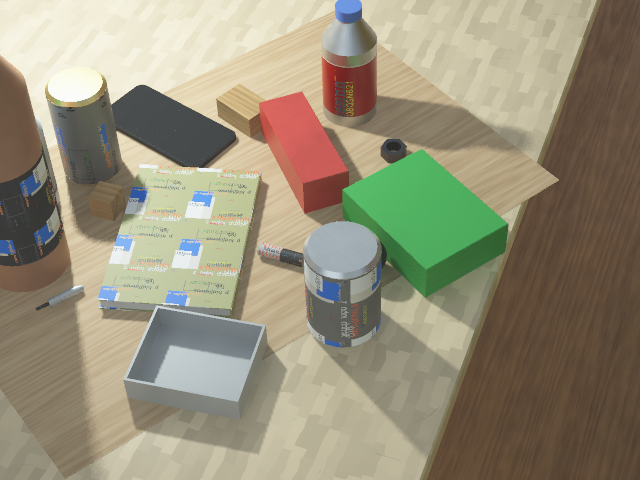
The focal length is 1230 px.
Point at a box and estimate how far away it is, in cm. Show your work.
Location: (426, 221)
Opposite edges: (376, 172), (474, 268)
Span in the image = sqrt((474 - 376)^2 + (268 - 172)^2) = 137 px
True span ≈ 14.9 cm
Distance = focal length * true span / span in the image = 1230 * 14.9 / 137 = 133.8 cm
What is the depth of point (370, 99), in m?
1.416
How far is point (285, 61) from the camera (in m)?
1.520
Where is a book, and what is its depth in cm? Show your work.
Location: (182, 240)
Opposite edges: (120, 227), (245, 253)
Span in the image = sqrt((245 - 120)^2 + (253 - 227)^2) = 128 px
True span ≈ 14.2 cm
Distance = focal length * true span / span in the image = 1230 * 14.2 / 128 = 136.5 cm
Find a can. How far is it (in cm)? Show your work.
Location: (84, 125)
Opposite edges: (70, 68), (98, 181)
Span in the image = sqrt((98 - 70)^2 + (181 - 68)^2) = 116 px
True span ≈ 13.0 cm
Distance = focal length * true span / span in the image = 1230 * 13.0 / 116 = 137.8 cm
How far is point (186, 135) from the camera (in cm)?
141.7
